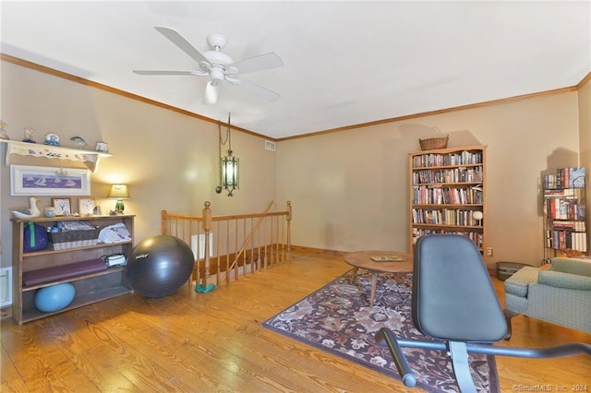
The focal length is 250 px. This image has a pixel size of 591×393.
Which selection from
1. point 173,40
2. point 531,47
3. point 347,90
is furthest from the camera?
point 347,90

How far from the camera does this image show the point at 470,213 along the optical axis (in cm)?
375

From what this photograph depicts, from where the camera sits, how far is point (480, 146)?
3.62m

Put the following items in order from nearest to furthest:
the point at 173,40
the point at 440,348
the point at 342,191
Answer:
the point at 440,348, the point at 173,40, the point at 342,191

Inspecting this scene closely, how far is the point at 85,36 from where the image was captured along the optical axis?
2.25 metres

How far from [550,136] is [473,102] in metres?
1.09

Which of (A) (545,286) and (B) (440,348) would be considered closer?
(B) (440,348)

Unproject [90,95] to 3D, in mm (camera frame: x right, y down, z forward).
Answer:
(-2560, -1260, 3102)

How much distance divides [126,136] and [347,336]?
370 cm

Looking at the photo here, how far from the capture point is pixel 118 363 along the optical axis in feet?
6.02

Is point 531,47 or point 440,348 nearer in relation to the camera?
point 440,348

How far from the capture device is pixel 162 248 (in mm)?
2830

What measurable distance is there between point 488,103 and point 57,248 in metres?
5.90

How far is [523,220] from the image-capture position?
11.9 feet

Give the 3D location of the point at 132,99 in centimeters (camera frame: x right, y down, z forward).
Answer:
(-230, -137, 351)

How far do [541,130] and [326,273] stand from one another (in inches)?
146

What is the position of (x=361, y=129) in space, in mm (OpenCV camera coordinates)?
(1323, -1342, 4988)

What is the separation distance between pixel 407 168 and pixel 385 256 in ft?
6.61

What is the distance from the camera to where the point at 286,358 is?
189 cm

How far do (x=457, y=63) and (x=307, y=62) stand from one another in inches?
64.1

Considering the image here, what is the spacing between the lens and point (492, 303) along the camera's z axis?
1199mm

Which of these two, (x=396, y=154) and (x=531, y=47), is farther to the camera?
(x=396, y=154)

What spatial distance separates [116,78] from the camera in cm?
304
